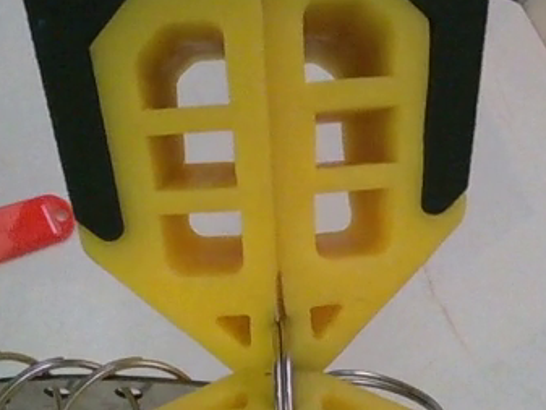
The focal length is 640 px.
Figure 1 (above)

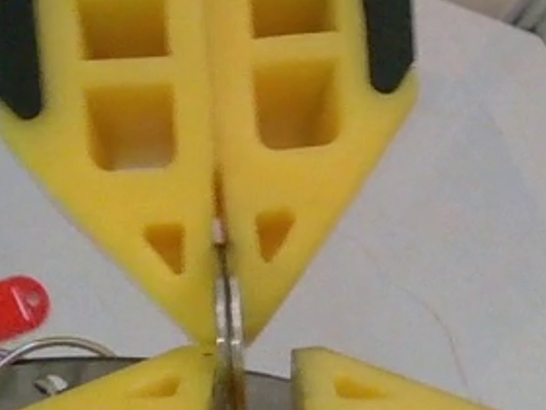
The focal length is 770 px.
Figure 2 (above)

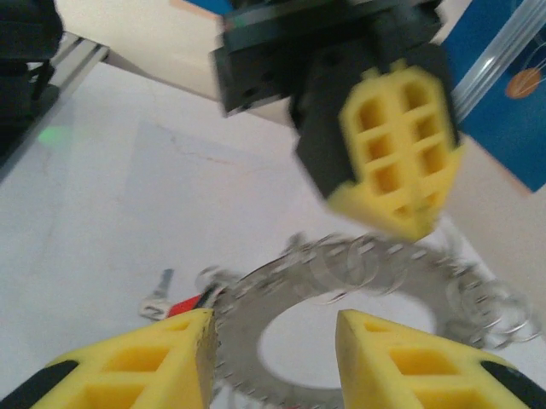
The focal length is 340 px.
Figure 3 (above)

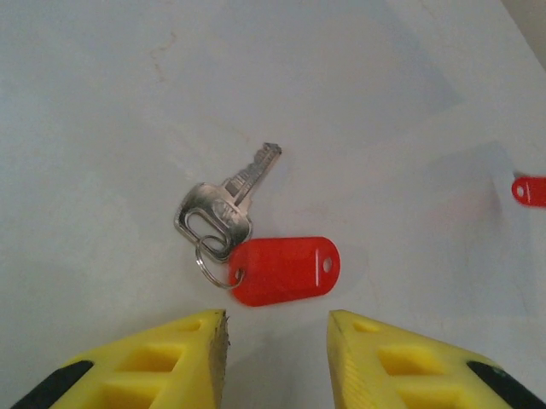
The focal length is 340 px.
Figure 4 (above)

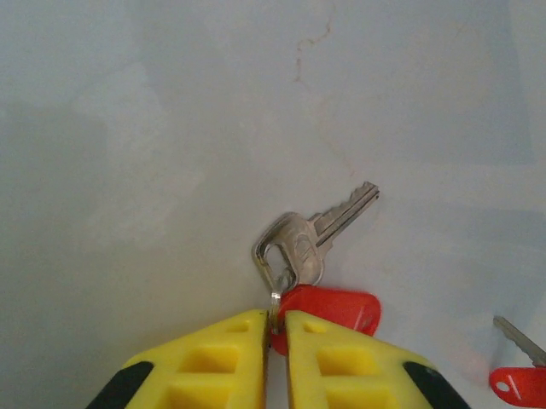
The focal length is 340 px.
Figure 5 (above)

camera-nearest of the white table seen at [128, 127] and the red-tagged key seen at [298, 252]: The white table
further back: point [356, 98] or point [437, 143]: Point [437, 143]
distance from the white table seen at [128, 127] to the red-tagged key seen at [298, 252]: 2 inches
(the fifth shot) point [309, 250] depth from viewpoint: 4 inches
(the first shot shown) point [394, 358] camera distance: 13 inches
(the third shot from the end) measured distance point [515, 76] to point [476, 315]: 29 inches
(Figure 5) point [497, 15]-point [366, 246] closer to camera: Point [366, 246]
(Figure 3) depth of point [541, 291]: 21 inches
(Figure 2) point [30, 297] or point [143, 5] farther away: Point [30, 297]
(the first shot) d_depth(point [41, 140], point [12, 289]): 2 inches
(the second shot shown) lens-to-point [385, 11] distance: 4 inches
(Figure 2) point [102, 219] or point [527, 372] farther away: Point [527, 372]
